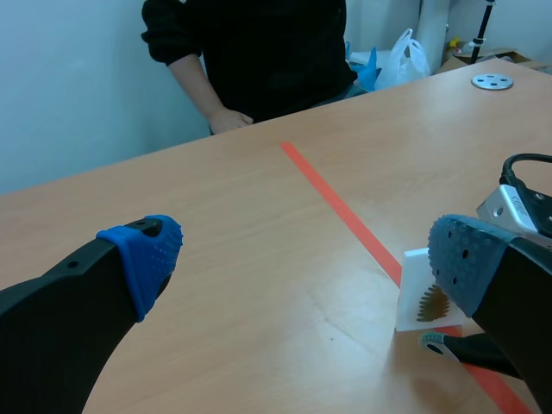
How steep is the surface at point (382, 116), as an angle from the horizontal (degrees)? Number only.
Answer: 0
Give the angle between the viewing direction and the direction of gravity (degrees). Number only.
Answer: 49
